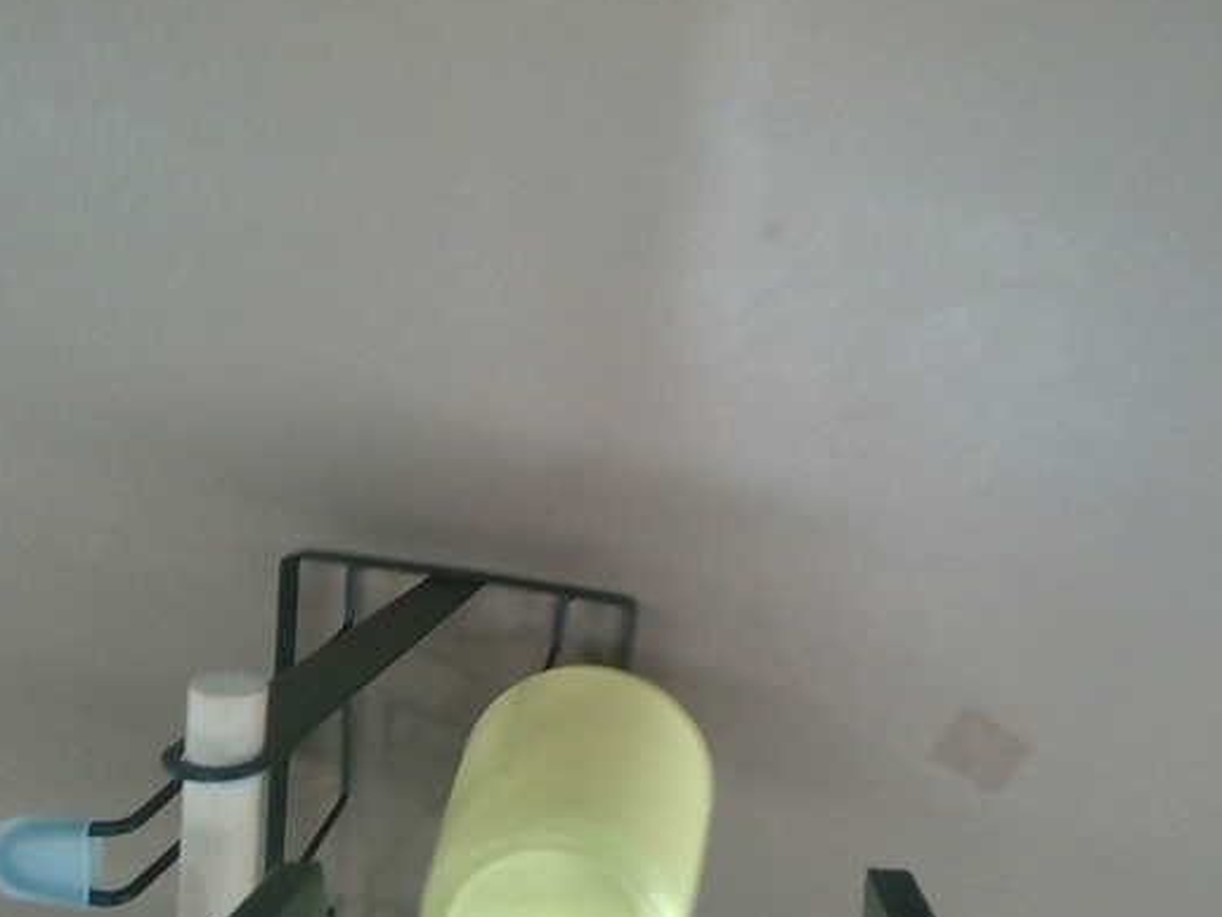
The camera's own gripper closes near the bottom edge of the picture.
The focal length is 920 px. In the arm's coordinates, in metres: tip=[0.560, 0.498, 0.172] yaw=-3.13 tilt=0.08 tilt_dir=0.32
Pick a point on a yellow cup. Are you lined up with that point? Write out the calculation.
Yellow cup: pixel (573, 856)
Spot straight below the gripper: (627, 809)
Offset right in the image ≈ -0.010 m
Offset up in the image ≈ -0.004 m
Image right, in the arm's axes = (cos(yaw), sin(yaw)) = (cos(-3.13), sin(-3.13)) = (-1.000, -0.012)
Image up, in the arm's axes = (-sin(yaw), cos(yaw)) = (0.012, -1.000)
Move = offset right · image right + offset up · image up = -0.010 · (-1.000, -0.012) + (-0.004) · (0.012, -1.000) = (0.010, 0.004) m
New position = tip + move = (0.560, 0.498) + (0.010, 0.004) = (0.570, 0.502) m
Distance to move = √(0.010² + 0.004²) = 0.011 m
Lined up (within 0.02 m)? 0.011 < 0.02, so yes
